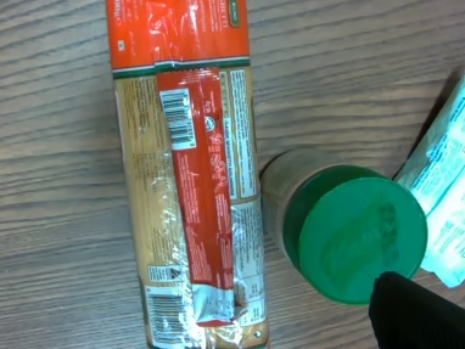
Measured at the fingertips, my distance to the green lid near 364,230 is 0.127 m.
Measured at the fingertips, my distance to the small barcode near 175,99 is 0.133 m.
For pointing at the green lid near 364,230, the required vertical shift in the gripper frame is down.
